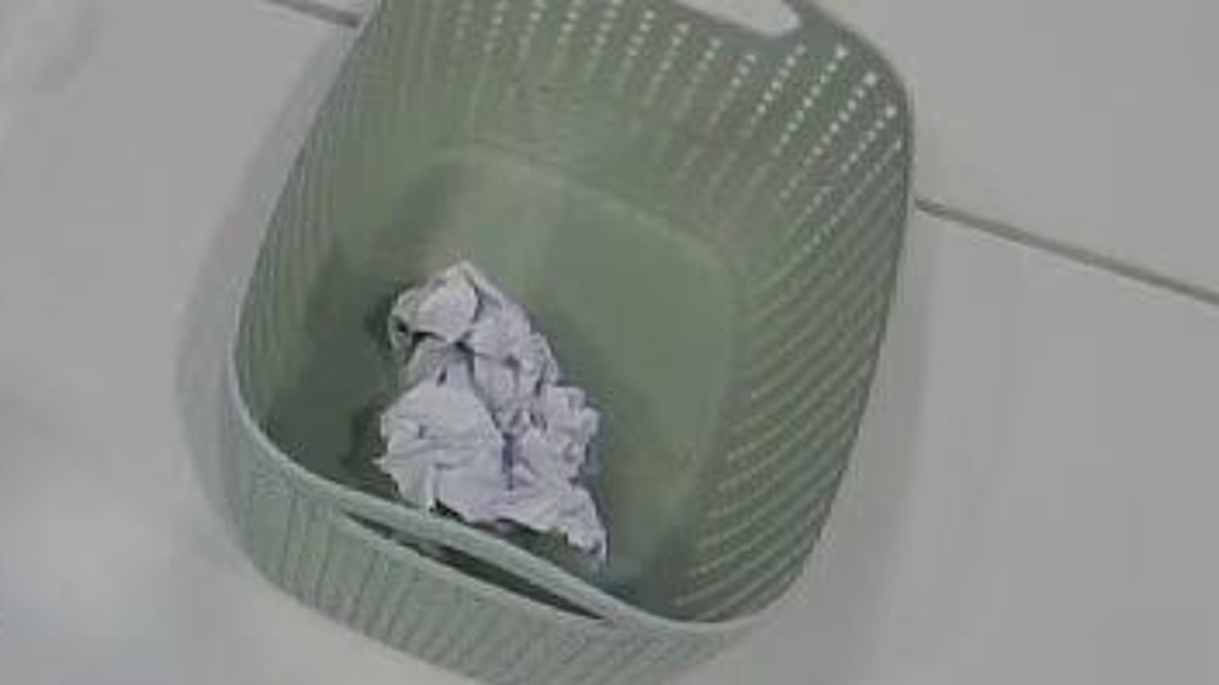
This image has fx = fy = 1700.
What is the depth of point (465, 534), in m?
0.38
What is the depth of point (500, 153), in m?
0.55
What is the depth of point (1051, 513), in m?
0.53
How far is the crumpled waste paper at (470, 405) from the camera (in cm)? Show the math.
Actual span ≈ 5.5 cm
Edges: (391, 398), (598, 418)
Span in pixels = √((598 - 391)² + (418 - 398)²) = 208 px
Distance = focal length · actual span / span in pixels = 1700 · 5.5 / 208 = 45.0 cm
